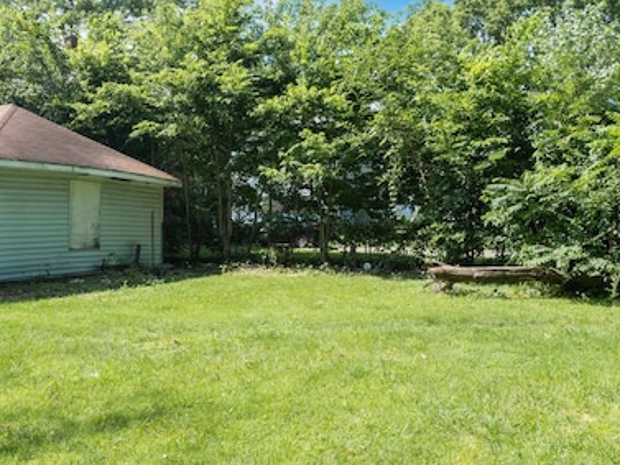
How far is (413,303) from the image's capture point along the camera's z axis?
27.6 feet

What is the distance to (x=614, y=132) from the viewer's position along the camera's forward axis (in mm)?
8884

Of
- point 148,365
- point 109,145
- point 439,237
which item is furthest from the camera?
point 109,145

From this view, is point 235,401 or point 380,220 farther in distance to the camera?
point 380,220

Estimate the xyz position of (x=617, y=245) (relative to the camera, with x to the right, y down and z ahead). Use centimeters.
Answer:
(489, 21, 886)

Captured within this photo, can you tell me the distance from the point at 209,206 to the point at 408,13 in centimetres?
1917

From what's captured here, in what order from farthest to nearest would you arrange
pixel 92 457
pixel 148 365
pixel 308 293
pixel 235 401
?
pixel 308 293, pixel 148 365, pixel 235 401, pixel 92 457

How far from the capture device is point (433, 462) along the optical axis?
10.2 feet

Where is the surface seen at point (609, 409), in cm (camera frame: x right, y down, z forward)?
(214, 128, 399)

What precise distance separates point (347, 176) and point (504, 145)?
3.73 metres

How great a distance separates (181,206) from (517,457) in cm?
1430

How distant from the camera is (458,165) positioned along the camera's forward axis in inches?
453

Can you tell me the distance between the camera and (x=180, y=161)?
52.2 feet

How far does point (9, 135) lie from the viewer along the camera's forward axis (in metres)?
10.7

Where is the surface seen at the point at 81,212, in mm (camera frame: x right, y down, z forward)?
(-5305, -459, 11839)

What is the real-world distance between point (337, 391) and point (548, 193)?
6752mm

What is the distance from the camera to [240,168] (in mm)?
14283

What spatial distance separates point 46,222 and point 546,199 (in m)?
9.83

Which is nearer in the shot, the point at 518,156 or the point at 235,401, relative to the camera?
the point at 235,401

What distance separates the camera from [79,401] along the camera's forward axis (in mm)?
3802

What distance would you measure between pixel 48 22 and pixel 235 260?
455 inches

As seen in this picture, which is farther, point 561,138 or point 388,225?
point 388,225

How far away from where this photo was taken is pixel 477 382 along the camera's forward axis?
14.7 ft
